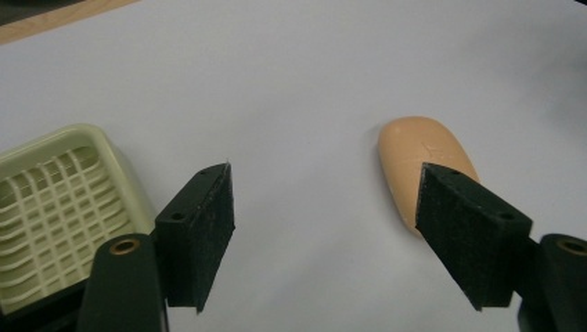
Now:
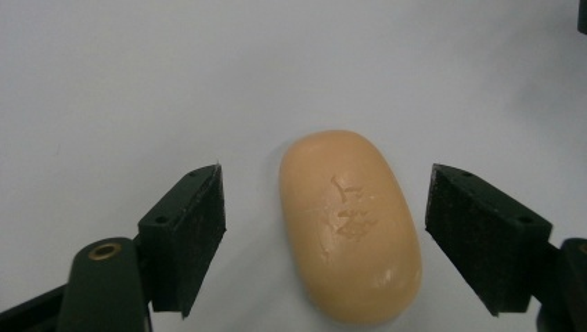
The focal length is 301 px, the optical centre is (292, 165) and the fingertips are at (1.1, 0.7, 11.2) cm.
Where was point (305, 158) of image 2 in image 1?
[397, 134]
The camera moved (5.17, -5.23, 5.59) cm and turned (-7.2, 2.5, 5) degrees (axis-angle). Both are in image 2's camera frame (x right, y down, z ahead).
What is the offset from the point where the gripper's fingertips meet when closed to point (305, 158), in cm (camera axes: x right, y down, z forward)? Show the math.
Same point in image 1: (397, 134)
Lens distortion: small
With the camera's turn undone = (397, 134) rotated by (7.2, -2.5, -5) degrees = (380, 87)
Parallax in x = 380 - 305 = 75 px
Pixels from centre = 380 - 292 = 88 px
Depth = (focal length * move right - pixels from centre * move ahead) / parallax = (301 * 5.17 - 88 * 5.59) / 75 = (1556.17 - 491.92) / 75 = 1064.25 / 75 = 14.2 cm
Right of the camera = (x - centre x) * depth / focal length = (305 - 292) * 14.2 / 301 = 0.6 cm
Down from the camera = (y - centre y) * depth / focal length = (158 - 165) * 14.2 / 301 = -0.3 cm
From the fingertips = (right, down, depth) - fingertips = (0.6, -0.3, 14.2) - (1.1, 0.7, 11.2) = (-0.5, -1.0, 3.0) cm
Between the fingers? no
